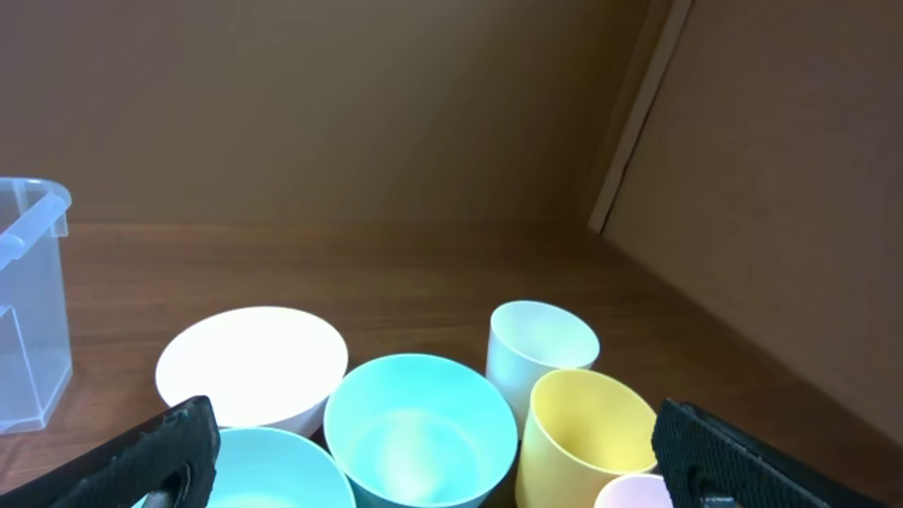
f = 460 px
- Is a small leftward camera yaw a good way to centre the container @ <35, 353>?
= yes
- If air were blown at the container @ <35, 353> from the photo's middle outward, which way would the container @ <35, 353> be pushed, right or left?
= left
